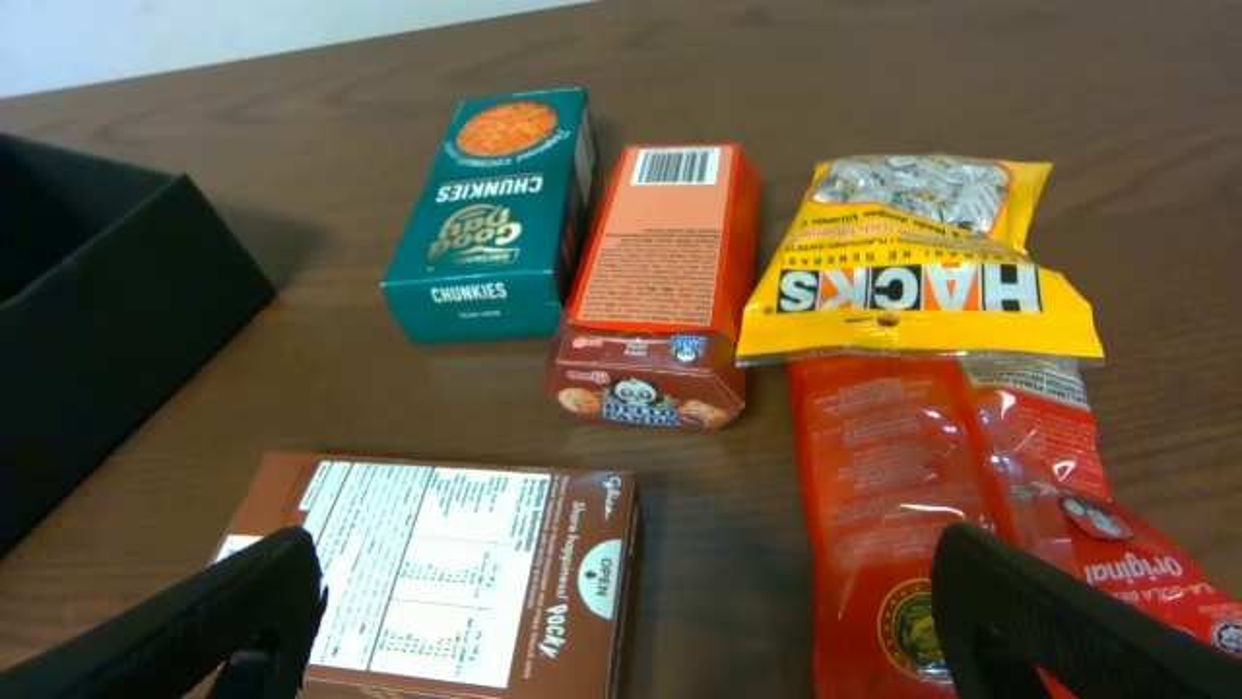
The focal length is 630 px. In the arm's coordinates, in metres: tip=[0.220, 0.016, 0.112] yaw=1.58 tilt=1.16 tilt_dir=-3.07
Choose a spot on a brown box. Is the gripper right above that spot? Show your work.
Brown box: pixel (645, 369)
Where the gripper would land: below the picture
Gap right in the picture ≈ -0.003 m
Gap up in the picture ≈ 0.111 m
Picture right, in the arm's axes = (cos(yaw), sin(yaw)) = (cos(1.58), sin(1.58)) = (-0.009, 1.000)
Picture up, in the arm's axes = (-sin(yaw), cos(yaw)) = (-1.000, -0.009)
Move = gap right × picture right + gap up × picture up = -0.003 × (-0.009, 1.000) + 0.111 × (-1.000, -0.009) = (-0.111, -0.004) m
Target = tip + move = (0.220, 0.016) + (-0.111, -0.004) = (0.109, 0.012) m
Distance to move = √((-0.111)² + (-0.004)²) = 0.111 m
Lined up (within 0.02 m)? 0.111 ≥ 0.02, so no
